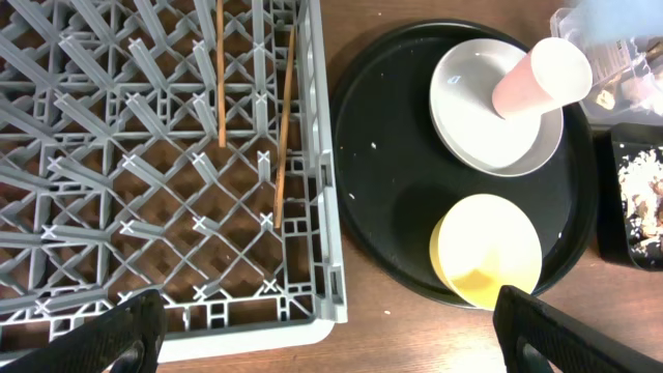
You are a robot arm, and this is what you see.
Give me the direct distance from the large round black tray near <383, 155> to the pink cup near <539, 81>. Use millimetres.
183 millimeters

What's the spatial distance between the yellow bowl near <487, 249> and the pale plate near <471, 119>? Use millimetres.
165 millimeters

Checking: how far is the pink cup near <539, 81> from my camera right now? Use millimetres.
357 millimeters

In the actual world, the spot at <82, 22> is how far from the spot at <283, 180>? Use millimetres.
280 millimeters

